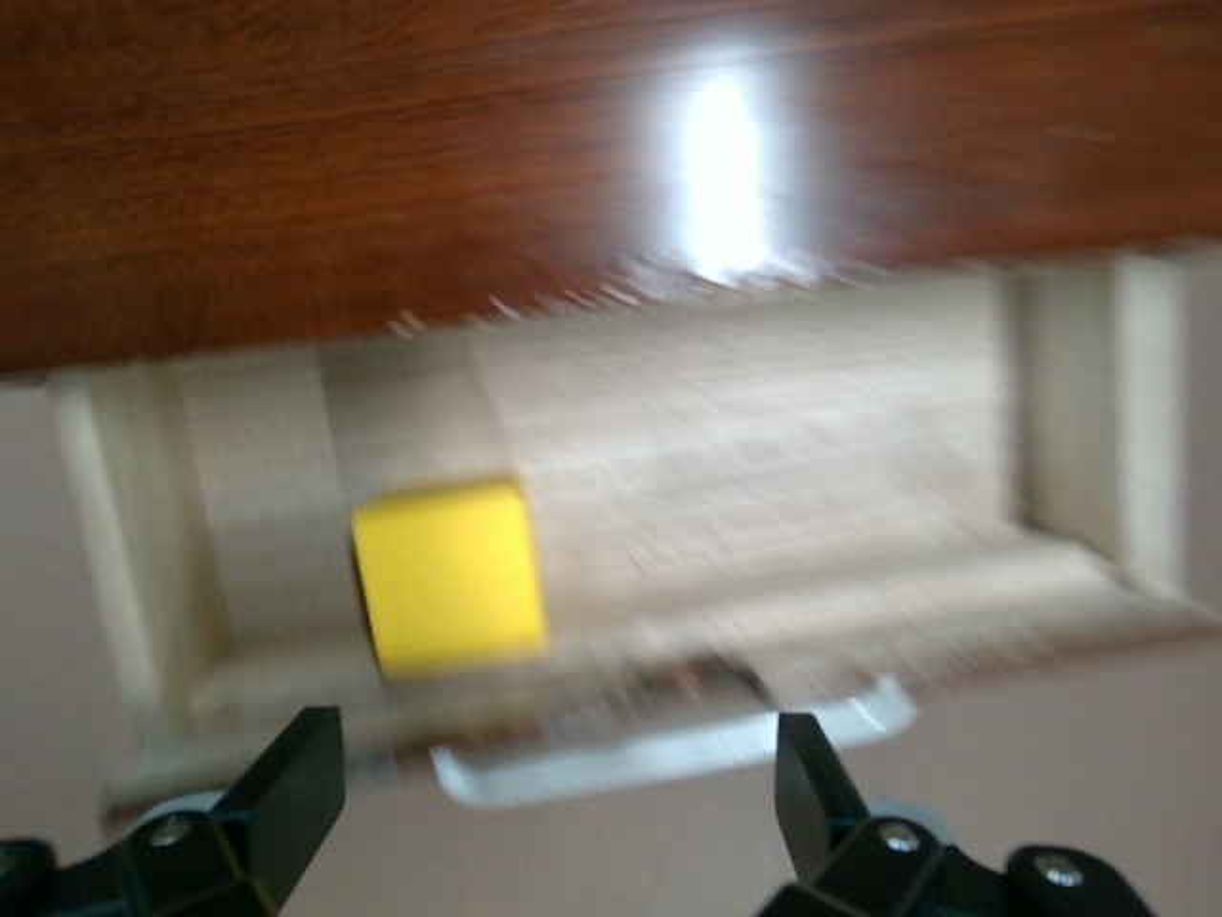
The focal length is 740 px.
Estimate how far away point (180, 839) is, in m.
0.104
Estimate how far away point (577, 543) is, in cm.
27.1
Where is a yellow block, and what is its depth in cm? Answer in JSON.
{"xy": [443, 553], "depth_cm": 22.4}
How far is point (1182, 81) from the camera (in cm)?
18.3
